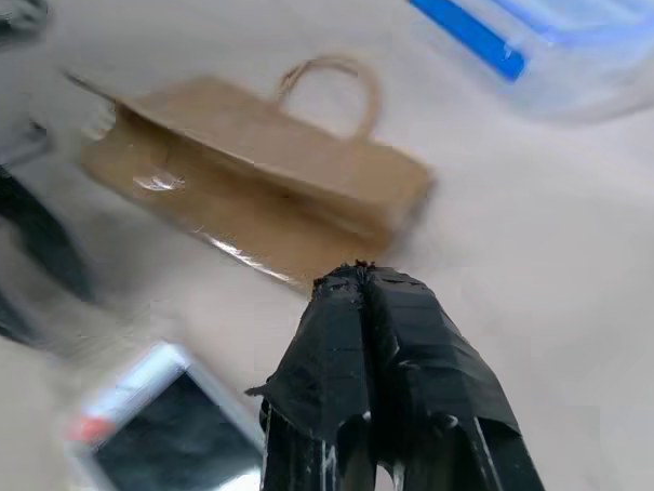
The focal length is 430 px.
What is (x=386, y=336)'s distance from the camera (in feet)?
0.22

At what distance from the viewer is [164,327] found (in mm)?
189

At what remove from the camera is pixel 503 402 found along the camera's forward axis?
6.0 centimetres

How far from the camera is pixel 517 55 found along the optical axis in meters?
0.27

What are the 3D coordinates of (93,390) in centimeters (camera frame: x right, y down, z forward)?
(-9.5, 5.9, 17.0)

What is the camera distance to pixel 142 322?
0.19m

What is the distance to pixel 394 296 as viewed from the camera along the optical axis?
74 mm

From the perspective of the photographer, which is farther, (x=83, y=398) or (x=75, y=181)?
(x=75, y=181)

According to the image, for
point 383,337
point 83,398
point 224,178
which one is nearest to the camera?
point 383,337

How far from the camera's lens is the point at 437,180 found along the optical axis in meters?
0.27

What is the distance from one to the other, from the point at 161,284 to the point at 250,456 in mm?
90

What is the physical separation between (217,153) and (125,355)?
0.12 metres

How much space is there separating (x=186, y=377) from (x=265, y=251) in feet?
0.23

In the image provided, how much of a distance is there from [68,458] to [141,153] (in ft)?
0.51

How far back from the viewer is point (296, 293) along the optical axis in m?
0.21

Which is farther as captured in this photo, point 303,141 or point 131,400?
point 303,141

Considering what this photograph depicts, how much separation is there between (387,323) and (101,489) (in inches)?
5.77

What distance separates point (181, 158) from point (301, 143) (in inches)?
2.88

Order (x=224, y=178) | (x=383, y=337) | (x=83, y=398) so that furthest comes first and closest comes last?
(x=224, y=178) > (x=83, y=398) > (x=383, y=337)

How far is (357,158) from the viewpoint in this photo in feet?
0.87

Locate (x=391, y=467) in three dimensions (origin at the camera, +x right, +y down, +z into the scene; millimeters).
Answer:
(10, 33, 64)

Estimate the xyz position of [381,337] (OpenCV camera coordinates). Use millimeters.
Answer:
(9, 15, 67)
